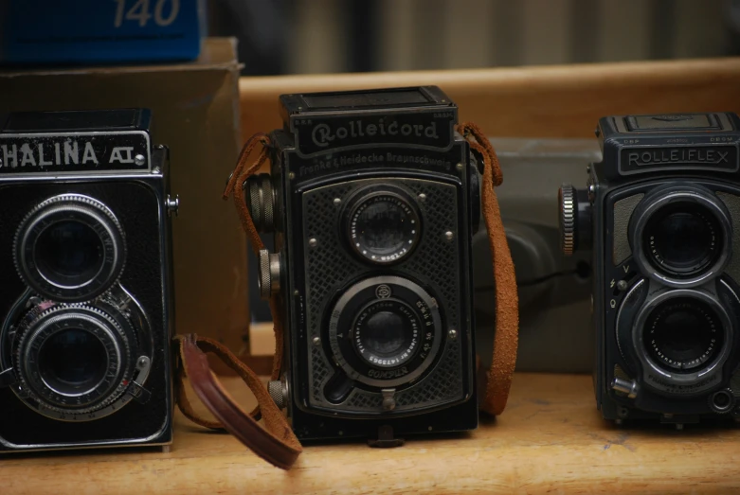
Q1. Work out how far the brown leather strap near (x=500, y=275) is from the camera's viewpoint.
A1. About 0.710 m.

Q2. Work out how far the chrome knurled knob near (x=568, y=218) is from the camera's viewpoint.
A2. About 0.705 m.

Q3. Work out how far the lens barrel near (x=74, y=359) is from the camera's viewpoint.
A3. About 0.687 m.

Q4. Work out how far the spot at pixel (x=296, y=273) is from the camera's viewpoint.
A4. About 0.684 m.

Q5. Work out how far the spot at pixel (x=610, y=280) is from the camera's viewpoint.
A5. About 0.692 m.

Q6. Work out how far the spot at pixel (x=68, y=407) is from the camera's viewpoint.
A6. About 0.680 m.

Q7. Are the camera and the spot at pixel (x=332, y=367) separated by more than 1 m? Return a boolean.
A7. False

